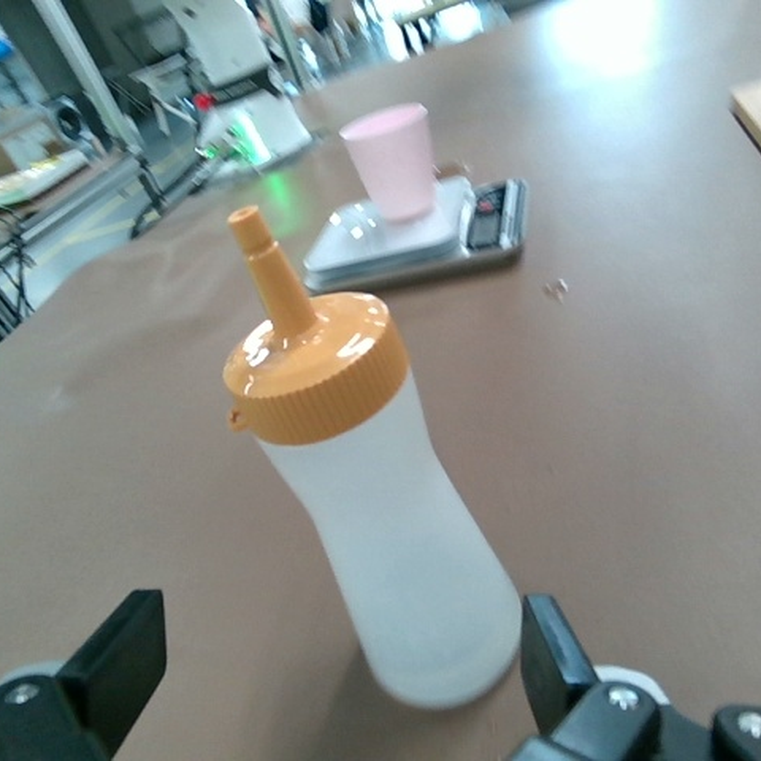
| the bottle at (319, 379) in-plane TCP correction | left: 7 mm; up: 61 mm |
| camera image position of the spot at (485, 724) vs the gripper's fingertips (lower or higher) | lower |
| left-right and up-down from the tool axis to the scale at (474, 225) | right: 91 mm; up: 154 mm |
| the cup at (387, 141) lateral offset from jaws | right: 13 mm |
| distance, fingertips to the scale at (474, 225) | 439 mm |
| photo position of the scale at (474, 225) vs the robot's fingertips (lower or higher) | higher |
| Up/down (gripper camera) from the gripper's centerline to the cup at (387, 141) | up |
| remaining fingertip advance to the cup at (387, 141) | 375 mm |
